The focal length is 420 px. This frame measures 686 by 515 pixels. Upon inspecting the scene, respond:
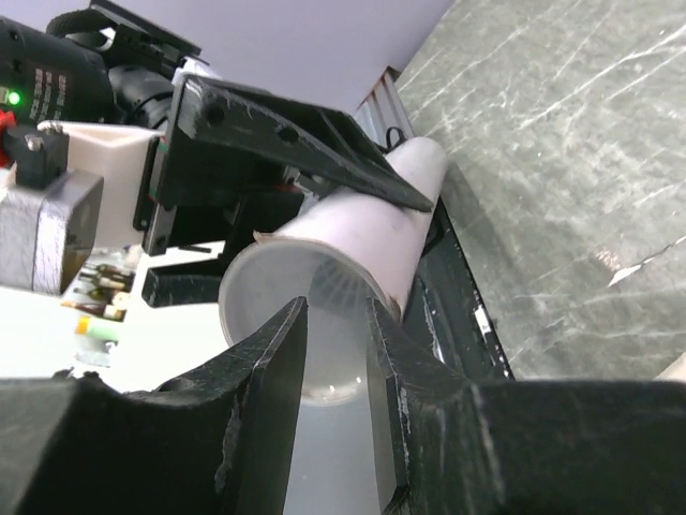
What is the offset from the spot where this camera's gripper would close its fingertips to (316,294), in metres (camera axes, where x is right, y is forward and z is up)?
(-0.009, 0.030, 0.002)

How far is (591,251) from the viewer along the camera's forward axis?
329 mm

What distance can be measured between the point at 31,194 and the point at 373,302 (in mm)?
125

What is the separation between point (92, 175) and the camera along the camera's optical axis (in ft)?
0.570

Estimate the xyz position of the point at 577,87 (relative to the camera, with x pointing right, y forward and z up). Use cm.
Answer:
(20.9, 38.6, 15.6)

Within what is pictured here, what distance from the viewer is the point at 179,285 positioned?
0.693 feet

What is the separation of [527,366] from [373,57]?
1.875 ft

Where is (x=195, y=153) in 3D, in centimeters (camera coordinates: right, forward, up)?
(-7.1, 19.1, 4.6)

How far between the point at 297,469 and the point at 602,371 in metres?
0.428

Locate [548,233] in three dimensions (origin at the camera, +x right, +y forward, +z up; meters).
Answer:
(0.173, 0.368, 0.019)

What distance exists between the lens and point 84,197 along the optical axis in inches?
6.28

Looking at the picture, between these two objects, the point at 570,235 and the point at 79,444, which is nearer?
the point at 79,444

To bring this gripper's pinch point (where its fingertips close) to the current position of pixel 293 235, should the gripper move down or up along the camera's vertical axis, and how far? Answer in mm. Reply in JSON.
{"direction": "up", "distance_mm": 25}

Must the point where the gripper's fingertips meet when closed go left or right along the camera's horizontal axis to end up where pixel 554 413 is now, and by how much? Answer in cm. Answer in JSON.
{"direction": "right", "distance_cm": 2.1}

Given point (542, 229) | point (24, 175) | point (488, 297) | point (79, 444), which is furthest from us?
point (488, 297)

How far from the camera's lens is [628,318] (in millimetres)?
292

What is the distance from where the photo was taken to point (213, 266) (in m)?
0.228

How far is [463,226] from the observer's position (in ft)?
1.510

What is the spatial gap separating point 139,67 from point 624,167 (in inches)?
14.13

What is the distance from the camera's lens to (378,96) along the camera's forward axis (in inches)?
28.82

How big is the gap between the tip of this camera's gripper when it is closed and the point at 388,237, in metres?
0.044

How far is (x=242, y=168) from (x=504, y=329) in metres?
0.274

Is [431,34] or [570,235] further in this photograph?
[431,34]

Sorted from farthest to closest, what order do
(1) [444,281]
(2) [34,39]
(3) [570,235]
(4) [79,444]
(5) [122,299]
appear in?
(5) [122,299]
(1) [444,281]
(3) [570,235]
(2) [34,39]
(4) [79,444]

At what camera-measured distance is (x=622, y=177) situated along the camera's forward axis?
0.325 metres

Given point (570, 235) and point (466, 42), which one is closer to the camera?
point (570, 235)

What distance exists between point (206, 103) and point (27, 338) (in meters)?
2.571
